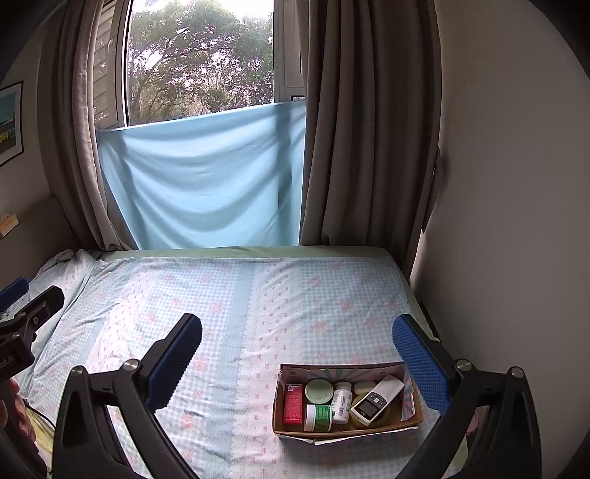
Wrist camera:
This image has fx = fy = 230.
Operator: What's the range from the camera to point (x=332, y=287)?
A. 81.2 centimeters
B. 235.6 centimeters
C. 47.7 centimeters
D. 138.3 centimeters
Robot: A
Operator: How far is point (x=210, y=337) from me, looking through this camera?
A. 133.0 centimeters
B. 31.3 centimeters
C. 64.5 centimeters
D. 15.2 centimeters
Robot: C
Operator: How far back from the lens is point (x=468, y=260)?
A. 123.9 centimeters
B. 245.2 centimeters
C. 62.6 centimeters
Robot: C
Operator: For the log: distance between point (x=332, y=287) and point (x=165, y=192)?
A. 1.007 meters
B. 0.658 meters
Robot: A
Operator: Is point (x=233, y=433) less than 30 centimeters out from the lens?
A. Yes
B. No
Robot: B
